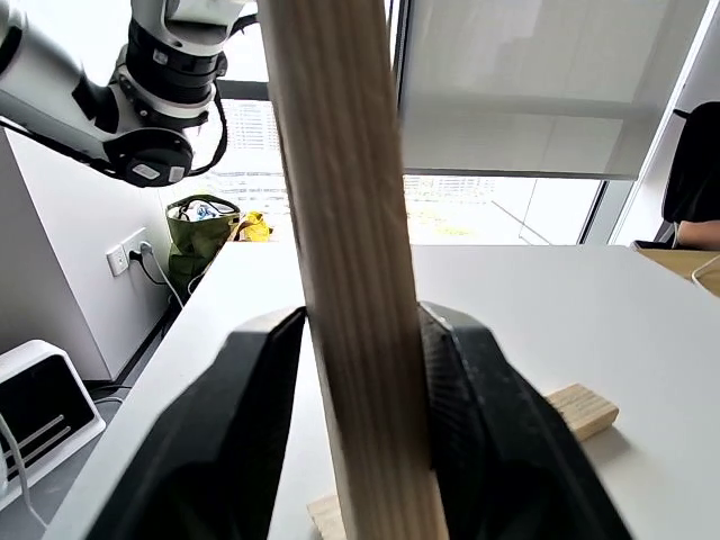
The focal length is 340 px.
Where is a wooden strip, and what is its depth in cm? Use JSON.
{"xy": [326, 45], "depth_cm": 7.3}
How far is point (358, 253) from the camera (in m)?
0.081
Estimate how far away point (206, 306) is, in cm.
41.0
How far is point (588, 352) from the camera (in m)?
0.365
